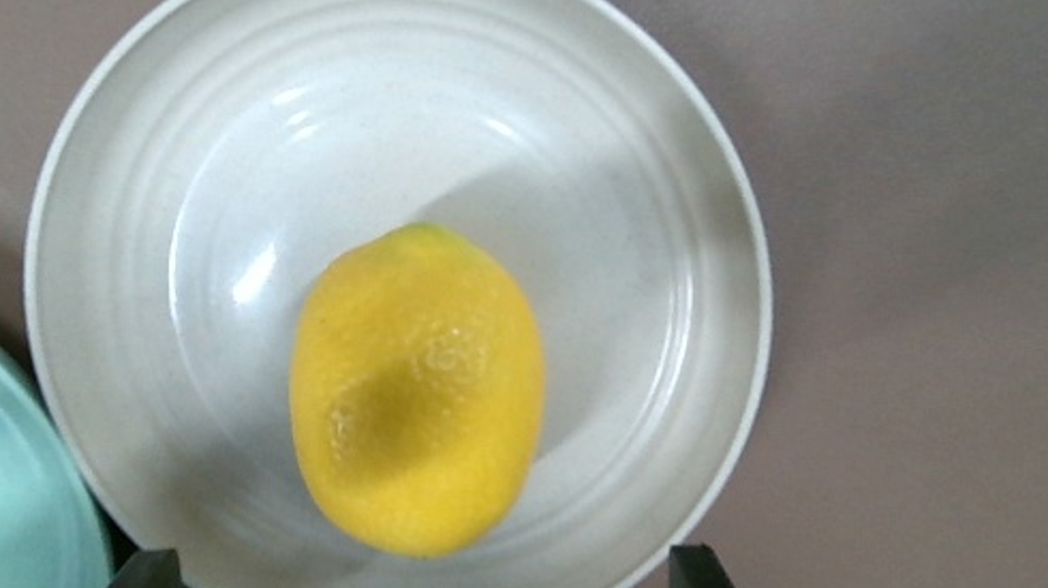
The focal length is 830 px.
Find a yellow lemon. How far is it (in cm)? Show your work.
Position in the image: (418, 390)
Endpoints: (407, 554), (427, 223)
Apparent size = √((427 - 407)² + (554 - 223)²) = 332 px
Physical size ≈ 7.6 cm
Depth = focal length · physical size / apparent size = 830 · 7.6 / 332 = 19.0 cm
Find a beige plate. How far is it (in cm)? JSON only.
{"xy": [604, 167], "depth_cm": 21.9}
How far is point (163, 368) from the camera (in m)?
0.240
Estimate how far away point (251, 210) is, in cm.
23.1
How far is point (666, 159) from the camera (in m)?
0.213
